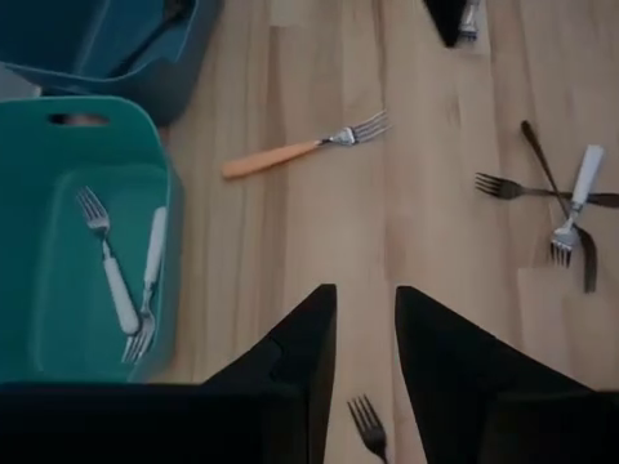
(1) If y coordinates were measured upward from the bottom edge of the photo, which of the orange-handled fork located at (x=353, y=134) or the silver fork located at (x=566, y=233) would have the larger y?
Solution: The orange-handled fork.
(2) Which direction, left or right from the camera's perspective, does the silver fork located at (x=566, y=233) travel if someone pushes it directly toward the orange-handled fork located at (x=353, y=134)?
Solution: Left.
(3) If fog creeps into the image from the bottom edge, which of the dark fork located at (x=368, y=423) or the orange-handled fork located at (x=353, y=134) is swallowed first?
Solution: The dark fork.
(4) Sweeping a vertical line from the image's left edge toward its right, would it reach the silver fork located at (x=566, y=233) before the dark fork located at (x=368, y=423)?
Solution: No.
